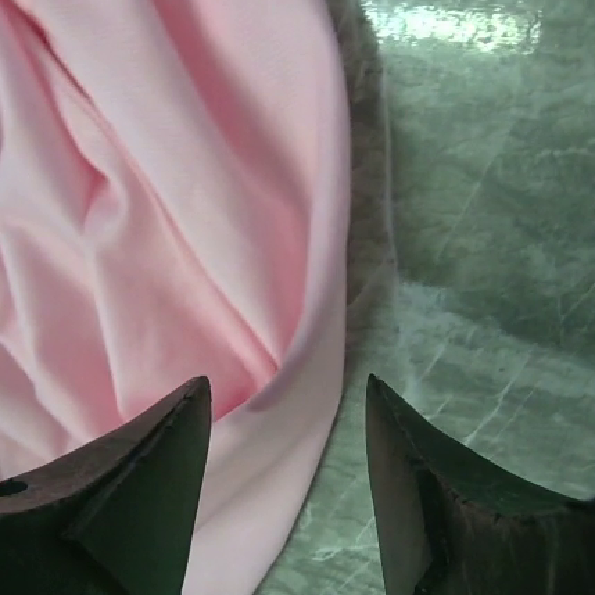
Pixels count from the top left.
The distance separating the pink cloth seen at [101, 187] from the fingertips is 0.100 m.
